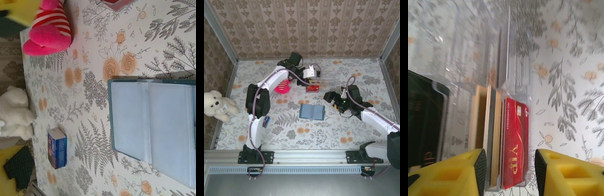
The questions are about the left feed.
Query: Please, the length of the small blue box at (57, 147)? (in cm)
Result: about 8.8 centimeters
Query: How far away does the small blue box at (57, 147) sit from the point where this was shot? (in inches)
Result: about 16.9 inches
